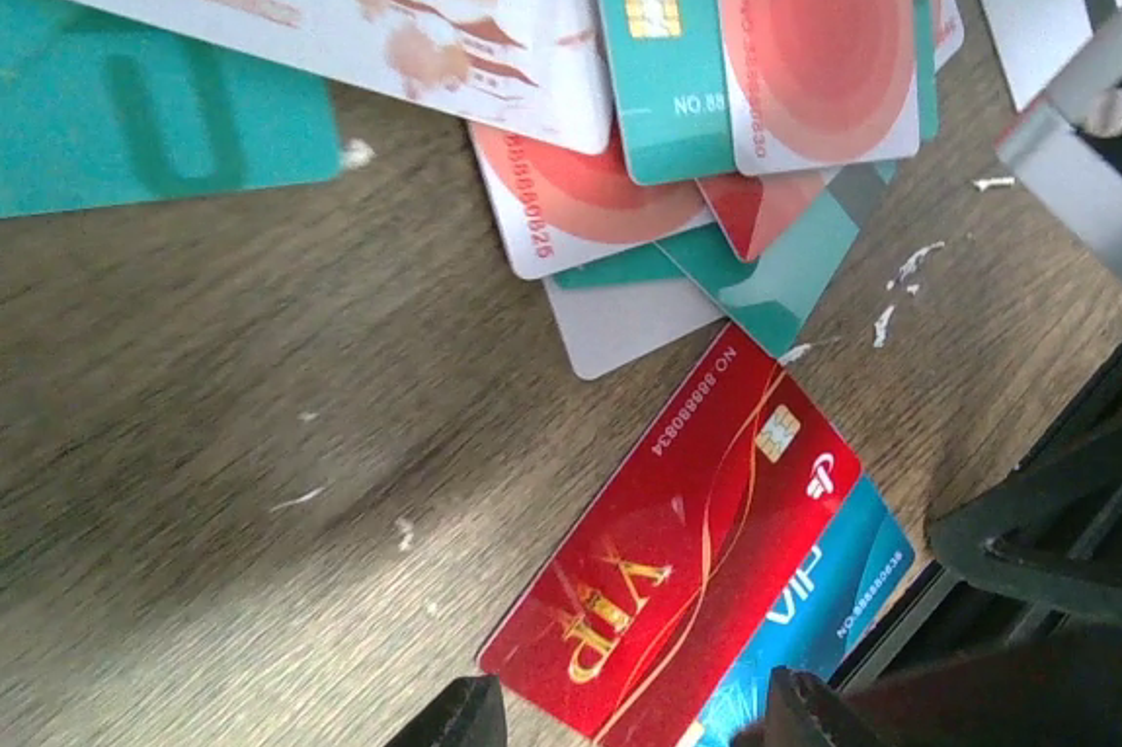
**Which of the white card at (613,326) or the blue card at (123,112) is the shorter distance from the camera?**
The blue card.

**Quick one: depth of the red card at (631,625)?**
156 millimeters.

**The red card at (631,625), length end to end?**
85 millimeters.

